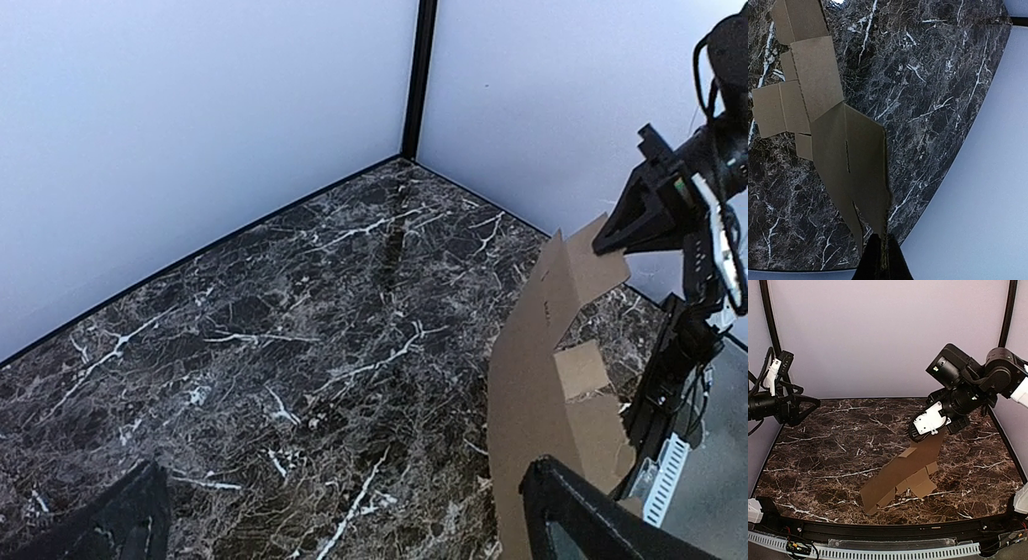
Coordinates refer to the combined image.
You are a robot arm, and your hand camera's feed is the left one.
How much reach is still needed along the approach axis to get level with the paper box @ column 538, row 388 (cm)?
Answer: Still 21.6 cm.
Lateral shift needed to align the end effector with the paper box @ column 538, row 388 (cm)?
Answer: Best guess: 17.8 cm right.
